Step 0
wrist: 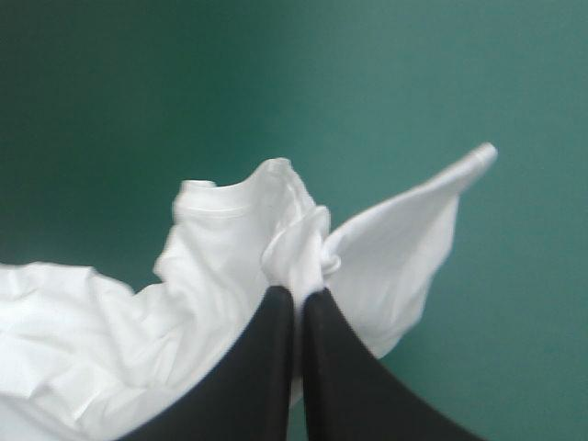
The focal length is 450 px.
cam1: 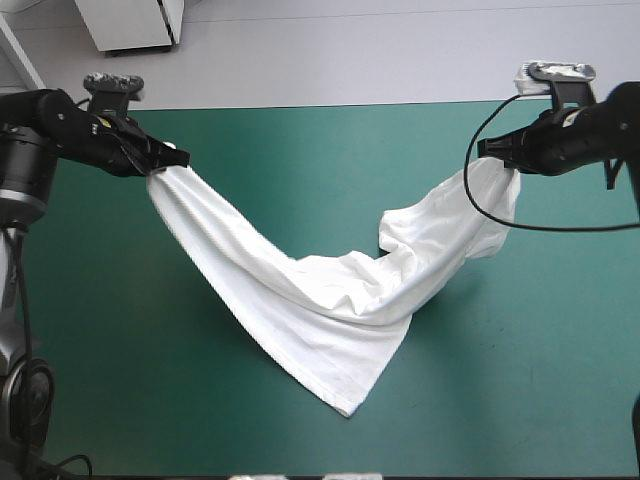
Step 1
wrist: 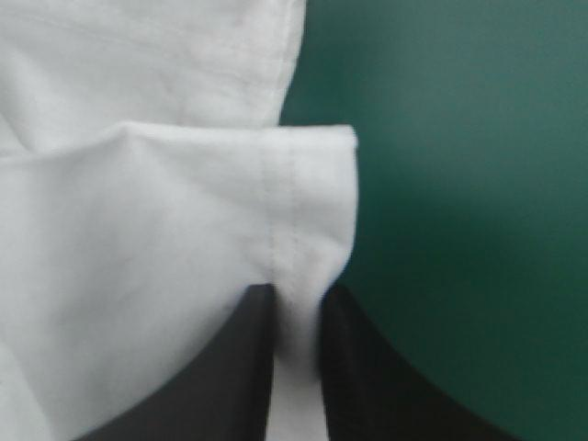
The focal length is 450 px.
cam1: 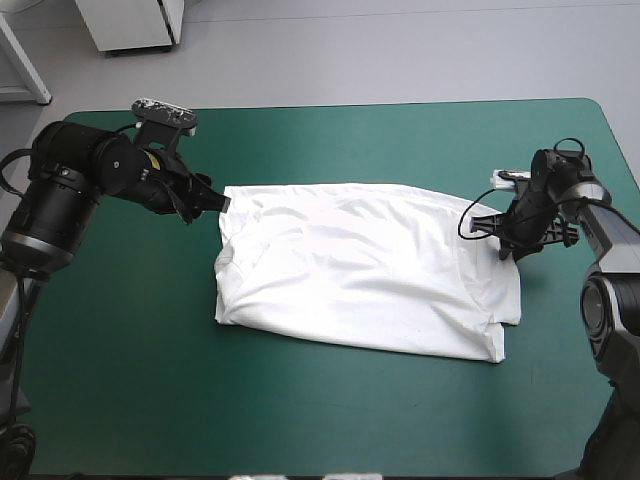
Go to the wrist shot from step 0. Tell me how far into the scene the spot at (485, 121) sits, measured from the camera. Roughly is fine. The range from the camera to the spot at (485, 121) is 39 cm.
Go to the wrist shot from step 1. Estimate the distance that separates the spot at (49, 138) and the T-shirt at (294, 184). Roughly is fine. distance from the spot at (49, 138) to the T-shirt at (294, 184) is roughly 7 cm
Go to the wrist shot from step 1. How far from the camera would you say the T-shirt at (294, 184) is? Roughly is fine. Seen from the camera, the T-shirt at (294, 184) lies at a depth of 12 cm.
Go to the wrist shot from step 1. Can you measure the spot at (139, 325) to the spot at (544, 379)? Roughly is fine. Measured point to point, the spot at (139, 325) and the spot at (544, 379) are 12 cm apart.
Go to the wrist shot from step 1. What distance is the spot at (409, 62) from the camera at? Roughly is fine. The spot at (409, 62) is at a depth of 10 cm.
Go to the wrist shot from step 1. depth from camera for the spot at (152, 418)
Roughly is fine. The z-distance from the camera to the spot at (152, 418) is 6 cm.
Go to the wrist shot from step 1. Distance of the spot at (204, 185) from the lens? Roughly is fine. From the lens, the spot at (204, 185) is about 12 cm away.
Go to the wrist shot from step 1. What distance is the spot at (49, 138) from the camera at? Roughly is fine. Looking through the camera, the spot at (49, 138) is about 13 cm away.
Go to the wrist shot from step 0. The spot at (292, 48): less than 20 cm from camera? No.
